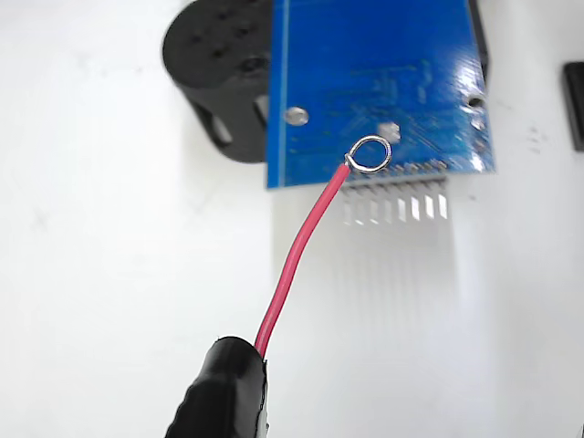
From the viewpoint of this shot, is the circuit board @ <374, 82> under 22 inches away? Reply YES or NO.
YES
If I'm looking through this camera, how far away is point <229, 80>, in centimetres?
Point <229, 80> sits about 26.2 centimetres away.
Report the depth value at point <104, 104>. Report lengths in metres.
Somewhere near 0.368 metres.
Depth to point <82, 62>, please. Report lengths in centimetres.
38.7 centimetres.
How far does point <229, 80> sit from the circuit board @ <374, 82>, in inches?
Looks like 2.5 inches.
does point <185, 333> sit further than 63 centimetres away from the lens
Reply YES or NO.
NO
